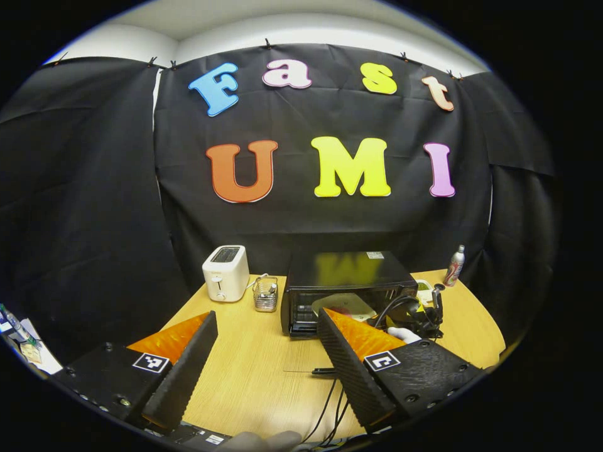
depth of pixel 149,128
Use centimetres. Round it. Return JSON.
=> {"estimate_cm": 59}
depth of pixel 250,309
Use centimetres. Round it. Return JSON.
=> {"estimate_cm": 56}
depth of pixel 389,117
Use centimetres. Round it. Return JSON.
=> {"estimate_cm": 70}
depth of pixel 393,110
Use centimetres. Round it. Return JSON.
=> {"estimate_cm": 69}
depth of pixel 269,308
Use centimetres. Round it. Return JSON.
=> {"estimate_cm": 56}
